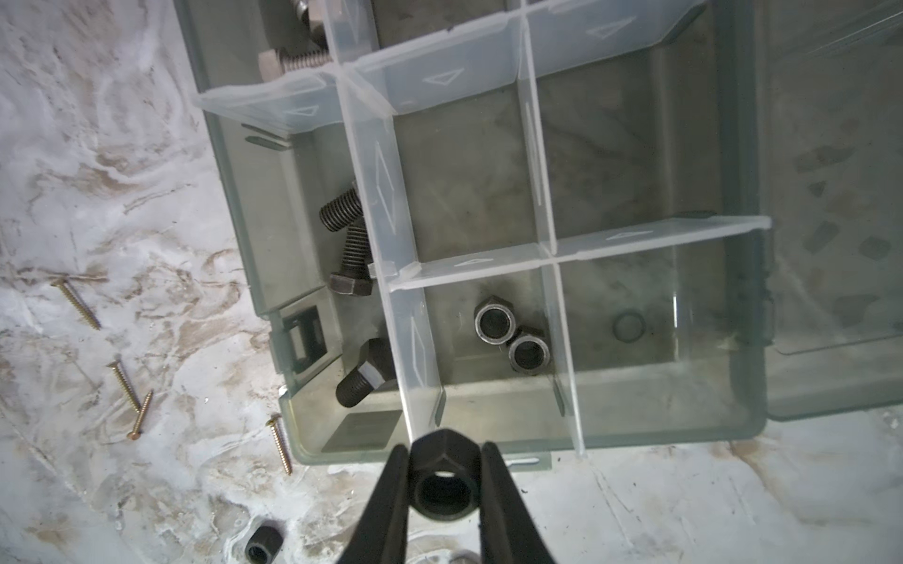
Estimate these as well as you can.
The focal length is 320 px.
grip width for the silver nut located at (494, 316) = 0.8 in.
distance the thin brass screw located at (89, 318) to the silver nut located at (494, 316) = 10.8 in.
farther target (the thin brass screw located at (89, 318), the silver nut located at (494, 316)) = The thin brass screw.
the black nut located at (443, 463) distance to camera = 3.3 in.
